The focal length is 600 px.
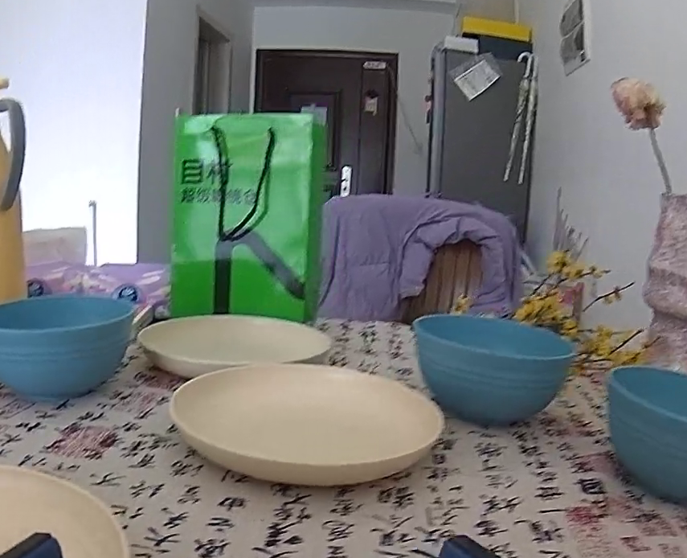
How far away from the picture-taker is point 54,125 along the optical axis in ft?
9.18

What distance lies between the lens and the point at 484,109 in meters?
3.12

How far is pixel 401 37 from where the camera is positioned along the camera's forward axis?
474.6 centimetres

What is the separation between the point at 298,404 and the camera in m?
0.49

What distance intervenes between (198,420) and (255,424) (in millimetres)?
47

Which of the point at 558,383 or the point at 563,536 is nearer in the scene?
the point at 563,536

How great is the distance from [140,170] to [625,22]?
2281mm

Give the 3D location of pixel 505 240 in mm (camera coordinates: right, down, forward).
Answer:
(364, -94, 1313)

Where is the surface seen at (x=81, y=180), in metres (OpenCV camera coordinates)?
(-1.306, -0.548, 2.835)

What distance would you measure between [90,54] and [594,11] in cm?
234.2

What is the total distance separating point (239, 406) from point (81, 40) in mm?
2924

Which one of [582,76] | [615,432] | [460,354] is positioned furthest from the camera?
[582,76]

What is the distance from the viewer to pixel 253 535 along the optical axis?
0.960 ft

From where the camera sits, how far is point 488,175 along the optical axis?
3184mm

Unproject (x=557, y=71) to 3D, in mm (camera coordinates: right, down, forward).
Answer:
(1033, -1019, 2626)

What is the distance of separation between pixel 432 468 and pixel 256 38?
5.05 metres

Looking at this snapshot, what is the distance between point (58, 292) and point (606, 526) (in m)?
0.70

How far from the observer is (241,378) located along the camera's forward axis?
0.48 m

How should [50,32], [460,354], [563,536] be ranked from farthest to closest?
1. [50,32]
2. [460,354]
3. [563,536]

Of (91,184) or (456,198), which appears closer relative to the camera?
(91,184)

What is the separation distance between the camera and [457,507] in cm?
34.4

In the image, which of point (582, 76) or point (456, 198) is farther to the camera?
point (456, 198)

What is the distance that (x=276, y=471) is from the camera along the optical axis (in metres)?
0.34
